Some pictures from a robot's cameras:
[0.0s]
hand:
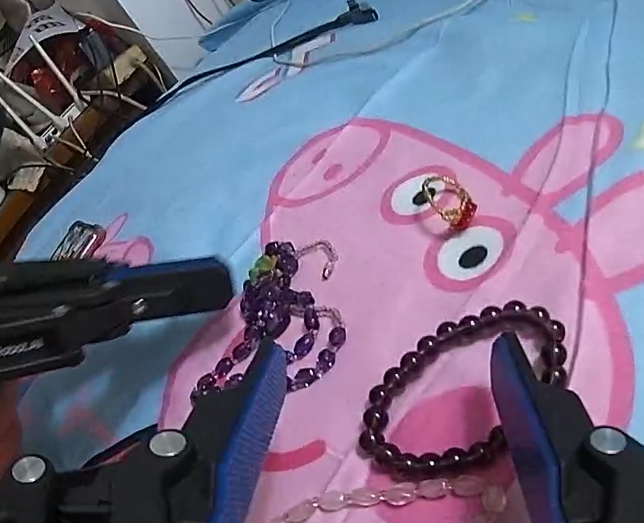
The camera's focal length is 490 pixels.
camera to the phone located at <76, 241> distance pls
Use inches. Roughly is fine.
Close to 15 inches.
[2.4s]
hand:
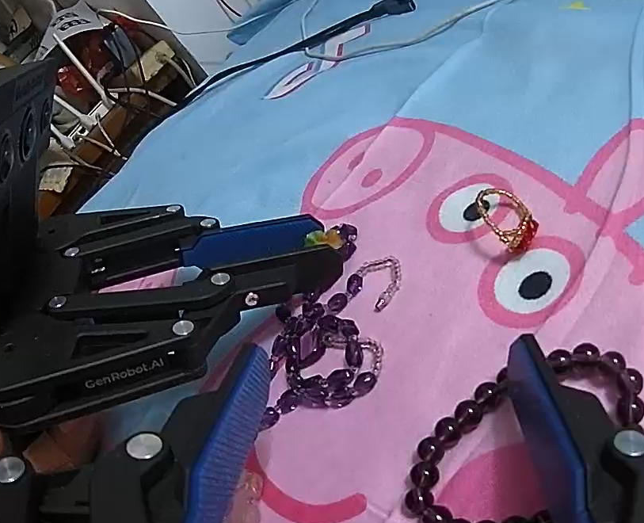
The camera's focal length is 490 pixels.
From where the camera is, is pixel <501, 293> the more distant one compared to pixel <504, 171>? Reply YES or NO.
NO.
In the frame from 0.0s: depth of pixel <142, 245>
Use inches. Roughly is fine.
I'd say 12 inches.
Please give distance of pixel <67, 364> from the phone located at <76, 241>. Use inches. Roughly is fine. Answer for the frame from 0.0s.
Just about 11 inches.
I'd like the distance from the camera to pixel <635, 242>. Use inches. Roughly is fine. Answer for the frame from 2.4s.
About 5 inches from the camera.
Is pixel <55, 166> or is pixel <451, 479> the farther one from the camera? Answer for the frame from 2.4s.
Pixel <55, 166> is further away.
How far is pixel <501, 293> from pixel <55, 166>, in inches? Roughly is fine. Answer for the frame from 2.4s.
Just about 28 inches.
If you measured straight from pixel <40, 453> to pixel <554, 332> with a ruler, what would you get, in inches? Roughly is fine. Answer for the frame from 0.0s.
11 inches
